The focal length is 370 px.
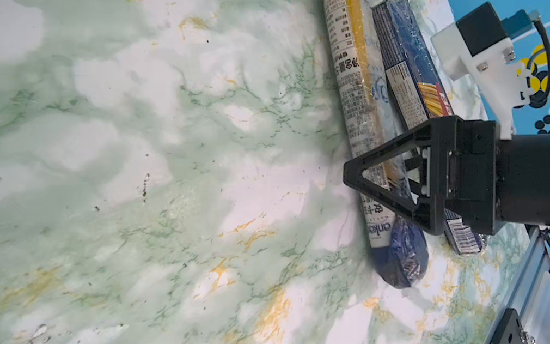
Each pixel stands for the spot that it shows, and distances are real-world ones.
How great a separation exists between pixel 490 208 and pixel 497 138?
40 millimetres

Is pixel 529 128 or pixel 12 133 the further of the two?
pixel 529 128

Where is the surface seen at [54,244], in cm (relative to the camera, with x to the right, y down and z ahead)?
(-9.9, 3.0, 17.5)

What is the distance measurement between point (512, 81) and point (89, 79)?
271mm

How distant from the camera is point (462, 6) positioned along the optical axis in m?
0.599

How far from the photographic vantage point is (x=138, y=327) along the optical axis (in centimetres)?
19.0

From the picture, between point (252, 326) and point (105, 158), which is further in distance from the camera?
point (252, 326)

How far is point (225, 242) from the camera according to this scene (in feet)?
0.753

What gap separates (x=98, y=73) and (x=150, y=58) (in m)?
0.032

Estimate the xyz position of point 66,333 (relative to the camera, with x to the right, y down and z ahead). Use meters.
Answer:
(-0.091, 0.066, 0.172)

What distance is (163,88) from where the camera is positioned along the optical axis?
0.224m

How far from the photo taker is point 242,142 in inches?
9.97

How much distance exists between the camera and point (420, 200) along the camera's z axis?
0.216m

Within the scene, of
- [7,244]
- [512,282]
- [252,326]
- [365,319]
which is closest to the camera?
[7,244]

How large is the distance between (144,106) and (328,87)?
6.71 inches

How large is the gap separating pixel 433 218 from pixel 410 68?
199mm

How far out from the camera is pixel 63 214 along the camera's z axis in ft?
0.589

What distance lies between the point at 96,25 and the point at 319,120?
173 millimetres

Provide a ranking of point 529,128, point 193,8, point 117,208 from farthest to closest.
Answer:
point 529,128 → point 193,8 → point 117,208

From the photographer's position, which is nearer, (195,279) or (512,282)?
(195,279)

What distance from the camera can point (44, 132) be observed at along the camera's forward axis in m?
0.182

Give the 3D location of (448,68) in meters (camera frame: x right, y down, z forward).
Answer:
(0.125, -0.069, 0.250)

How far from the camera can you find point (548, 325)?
548 mm
